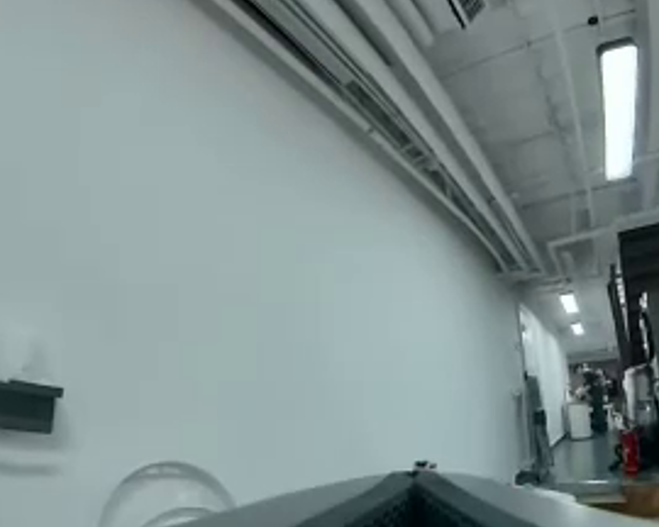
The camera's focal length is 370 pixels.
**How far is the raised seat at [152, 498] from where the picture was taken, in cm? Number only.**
63.3

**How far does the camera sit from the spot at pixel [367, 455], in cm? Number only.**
139.7

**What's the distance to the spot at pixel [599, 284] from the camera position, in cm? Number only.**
355.8

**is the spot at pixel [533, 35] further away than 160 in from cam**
Nope.

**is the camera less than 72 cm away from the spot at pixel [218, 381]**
Nope.

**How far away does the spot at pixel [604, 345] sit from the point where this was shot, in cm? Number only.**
368.5

